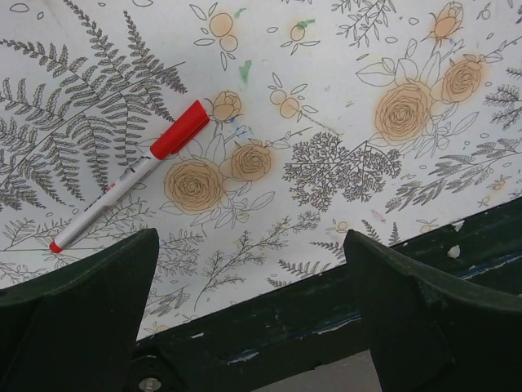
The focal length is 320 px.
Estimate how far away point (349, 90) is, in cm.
19.9
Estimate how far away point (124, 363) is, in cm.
11.5
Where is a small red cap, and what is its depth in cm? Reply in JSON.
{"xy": [194, 118], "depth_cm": 18.5}
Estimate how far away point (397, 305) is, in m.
0.10
